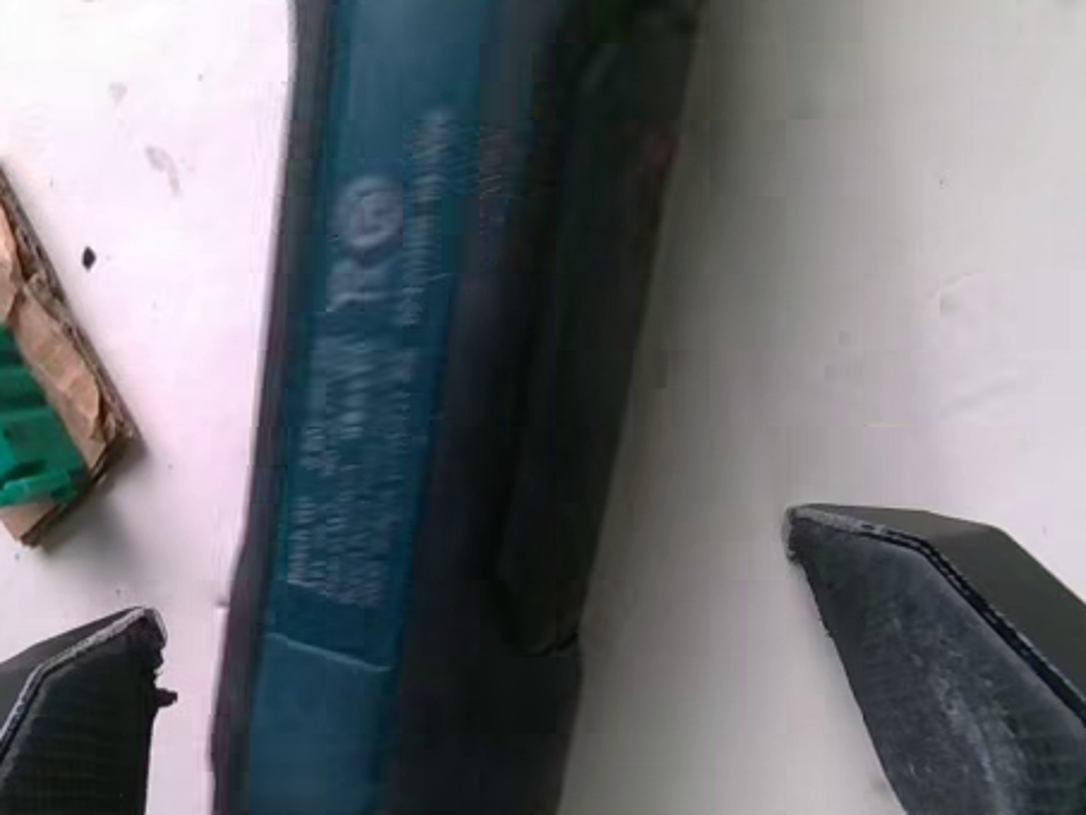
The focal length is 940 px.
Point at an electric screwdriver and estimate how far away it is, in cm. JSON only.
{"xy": [485, 111], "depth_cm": 7.4}
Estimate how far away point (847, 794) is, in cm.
10.2
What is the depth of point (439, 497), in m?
0.080
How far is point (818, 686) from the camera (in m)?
0.102
